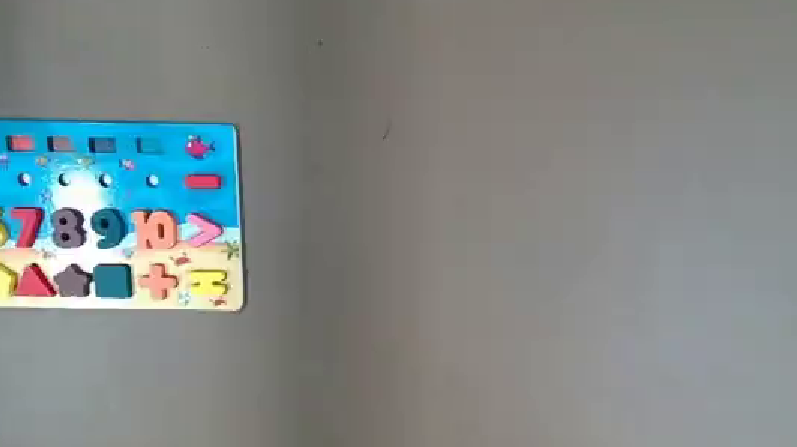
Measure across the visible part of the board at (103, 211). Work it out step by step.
Actual size: about 17.7 cm
Edge pixels: (101, 306), (105, 121)
Size in the image = sqrt((105 - 101)^2 + (306 - 121)^2) = 185 px
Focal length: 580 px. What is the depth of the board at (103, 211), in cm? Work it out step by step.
Depth = focal length * actual size / size in the image = 580 * 17.7 / 185 = 55.5 cm
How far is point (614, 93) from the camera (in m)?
0.533
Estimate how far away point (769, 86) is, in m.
0.530
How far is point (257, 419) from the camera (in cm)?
59.2
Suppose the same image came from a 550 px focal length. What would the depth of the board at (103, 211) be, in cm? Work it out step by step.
Depth = focal length * actual size / size in the image = 550 * 17.7 / 185 = 52.6 cm
